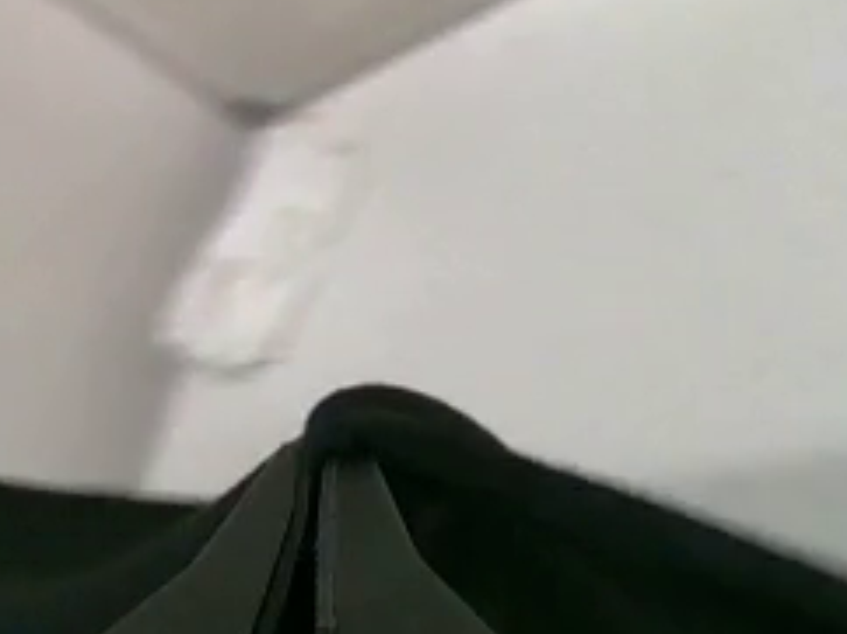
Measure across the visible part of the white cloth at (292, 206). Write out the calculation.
Physical span ≈ 19.7 cm
Edge pixels: (202, 369), (342, 118)
Span in pixels = √((342 − 202)² + (369 − 118)²) = 287 px
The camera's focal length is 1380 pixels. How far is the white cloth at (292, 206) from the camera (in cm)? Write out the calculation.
Depth = focal length × physical span / span in pixels = 1380 × 19.7 / 287 = 94.7 cm
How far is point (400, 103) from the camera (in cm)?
89.6
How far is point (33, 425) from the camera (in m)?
0.978
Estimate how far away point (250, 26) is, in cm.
100.3
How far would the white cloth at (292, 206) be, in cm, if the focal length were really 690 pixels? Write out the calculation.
Depth = focal length × physical span / span in pixels = 690 × 19.7 / 287 = 47.4 cm
